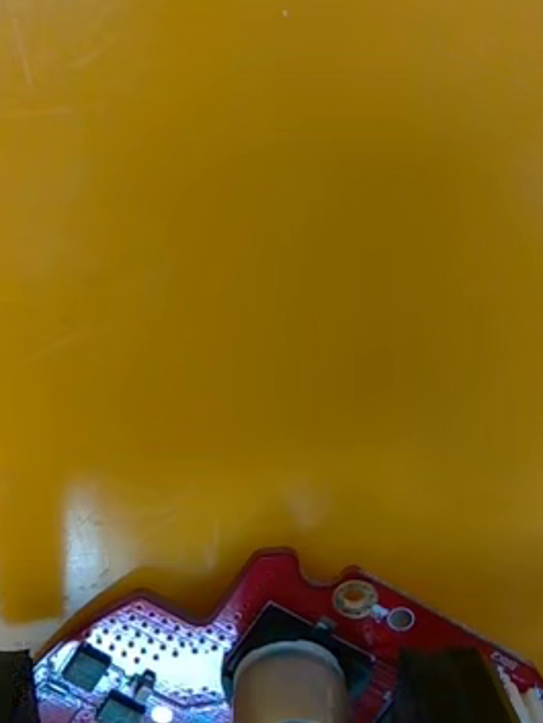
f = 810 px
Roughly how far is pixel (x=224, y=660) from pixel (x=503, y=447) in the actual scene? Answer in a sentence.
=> I'd say 4.8 centimetres.
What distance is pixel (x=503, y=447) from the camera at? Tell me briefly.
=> Estimated at 11.2 centimetres.
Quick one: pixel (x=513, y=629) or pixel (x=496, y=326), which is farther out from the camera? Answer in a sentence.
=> The more distant is pixel (x=513, y=629).
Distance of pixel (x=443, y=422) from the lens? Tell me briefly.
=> Looks like 10.9 centimetres.
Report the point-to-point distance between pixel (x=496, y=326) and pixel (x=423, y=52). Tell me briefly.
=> Approximately 3.6 centimetres.
